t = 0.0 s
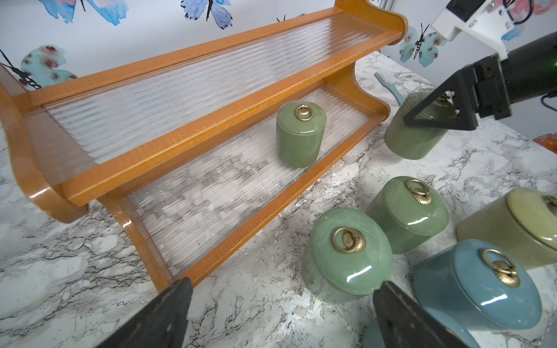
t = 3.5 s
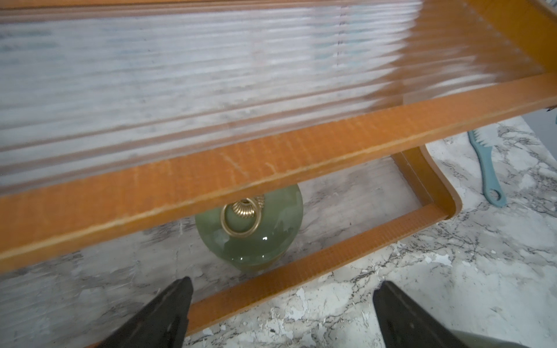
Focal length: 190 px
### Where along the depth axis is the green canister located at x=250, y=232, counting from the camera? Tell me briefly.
119 mm, roughly.

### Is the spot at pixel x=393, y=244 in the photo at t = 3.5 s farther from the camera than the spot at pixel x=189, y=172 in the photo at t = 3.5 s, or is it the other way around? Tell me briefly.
I'd go with the spot at pixel x=393, y=244 in the photo at t = 3.5 s.

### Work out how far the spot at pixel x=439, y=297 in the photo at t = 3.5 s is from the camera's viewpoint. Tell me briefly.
214 mm, roughly.

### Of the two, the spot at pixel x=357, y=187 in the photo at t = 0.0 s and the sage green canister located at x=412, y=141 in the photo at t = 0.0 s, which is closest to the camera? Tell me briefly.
Going with the sage green canister located at x=412, y=141 in the photo at t = 0.0 s.

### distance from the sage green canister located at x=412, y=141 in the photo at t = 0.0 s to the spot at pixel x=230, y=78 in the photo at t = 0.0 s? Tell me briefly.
approx 266 mm

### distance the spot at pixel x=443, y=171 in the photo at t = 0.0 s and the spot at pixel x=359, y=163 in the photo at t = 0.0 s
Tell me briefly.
Around 161 mm, point to point.

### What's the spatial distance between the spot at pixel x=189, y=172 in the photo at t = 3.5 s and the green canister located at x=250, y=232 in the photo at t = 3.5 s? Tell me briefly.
I'd say 62 mm.

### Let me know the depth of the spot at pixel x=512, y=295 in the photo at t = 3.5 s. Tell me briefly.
I'd say 226 mm.

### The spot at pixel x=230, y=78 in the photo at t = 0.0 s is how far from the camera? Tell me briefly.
I'd estimate 228 mm.

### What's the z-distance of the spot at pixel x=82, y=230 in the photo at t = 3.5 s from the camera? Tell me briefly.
56 mm.

